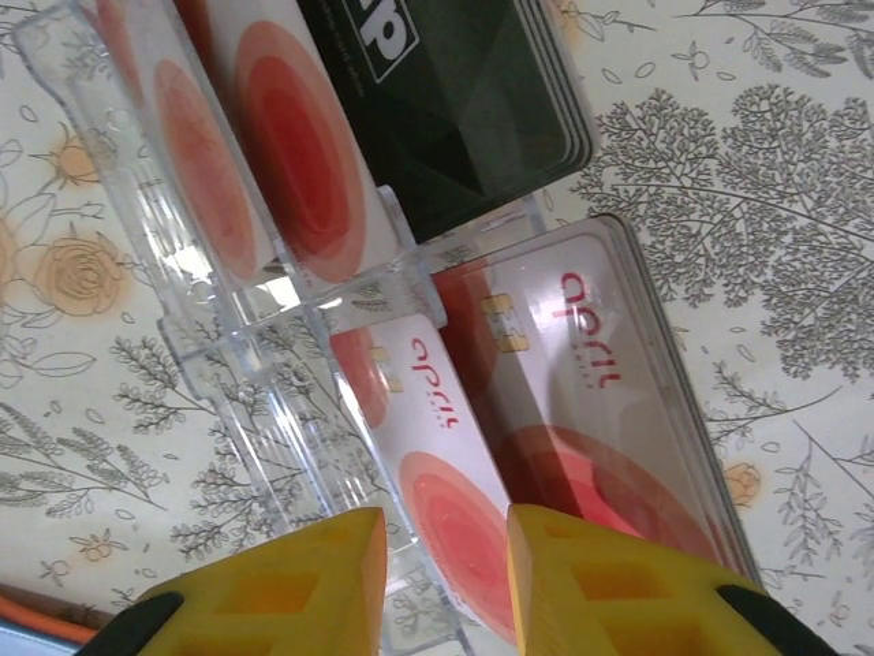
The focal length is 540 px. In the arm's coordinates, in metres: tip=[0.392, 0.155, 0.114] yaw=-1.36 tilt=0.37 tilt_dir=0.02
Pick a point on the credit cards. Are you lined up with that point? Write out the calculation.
Credit cards: at (449, 465)
Where the gripper would land: (440, 493)
Error right in the image ~ 0.002 m
Error up in the image ~ 0.007 m
Image right, in the arm's axes = (cos(yaw), sin(yaw)) = (cos(-1.36), sin(-1.36)) = (0.209, -0.978)
Image up, in the arm's axes = (-sin(yaw), cos(yaw)) = (0.978, 0.209)
Move = error right * image right + error up * image up = 0.002 * (0.209, -0.978) + 0.007 * (0.978, 0.209) = (0.007, 0.000) m
Goal = tip + move = (0.392, 0.155) + (0.007, 0.000) = (0.399, 0.155) m
Length of the move = sqrt(0.007**2 + 0.000**2) = 0.007 m
Lined up (within 0.02 m)? 0.007 < 0.02, so yes
